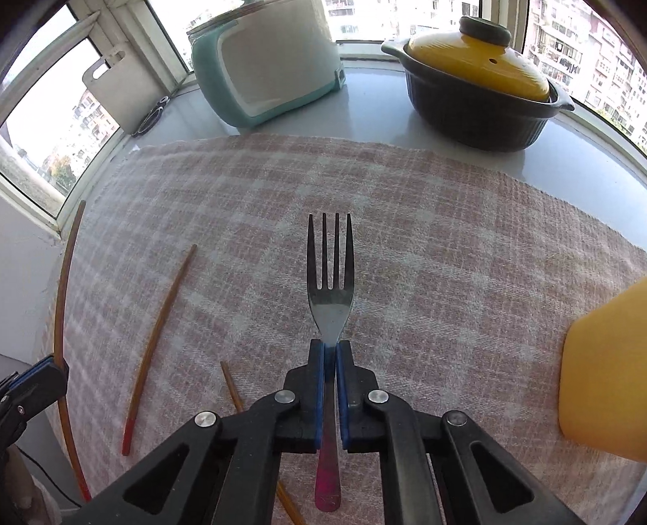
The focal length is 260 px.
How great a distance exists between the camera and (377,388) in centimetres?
8.3

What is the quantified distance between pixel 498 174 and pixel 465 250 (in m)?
0.092

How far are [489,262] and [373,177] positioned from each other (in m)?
0.112

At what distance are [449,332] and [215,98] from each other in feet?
0.934

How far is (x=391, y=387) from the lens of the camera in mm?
132

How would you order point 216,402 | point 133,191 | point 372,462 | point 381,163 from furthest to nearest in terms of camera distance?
point 133,191 → point 381,163 → point 216,402 → point 372,462

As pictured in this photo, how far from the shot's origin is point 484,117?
6.04 inches

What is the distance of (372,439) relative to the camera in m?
0.060

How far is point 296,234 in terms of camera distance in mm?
190

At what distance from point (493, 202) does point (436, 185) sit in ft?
0.164

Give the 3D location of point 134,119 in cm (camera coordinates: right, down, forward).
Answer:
(-44.7, -35.3, 41.2)

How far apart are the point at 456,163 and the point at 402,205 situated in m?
0.073

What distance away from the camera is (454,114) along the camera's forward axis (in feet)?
0.567

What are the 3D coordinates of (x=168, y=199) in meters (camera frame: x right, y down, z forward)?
(-0.180, -0.076, 0.251)

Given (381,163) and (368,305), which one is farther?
(381,163)

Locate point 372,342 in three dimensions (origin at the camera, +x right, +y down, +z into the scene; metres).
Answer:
(0.029, 0.048, 0.147)

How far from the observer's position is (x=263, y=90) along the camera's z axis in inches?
8.91

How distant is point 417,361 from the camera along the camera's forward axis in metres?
0.136

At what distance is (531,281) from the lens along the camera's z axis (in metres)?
0.137

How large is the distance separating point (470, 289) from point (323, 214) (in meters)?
0.115

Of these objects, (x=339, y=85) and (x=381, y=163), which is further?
(x=339, y=85)

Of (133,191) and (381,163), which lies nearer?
(381,163)

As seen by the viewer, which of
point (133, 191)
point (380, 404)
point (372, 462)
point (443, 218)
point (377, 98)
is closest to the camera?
point (380, 404)
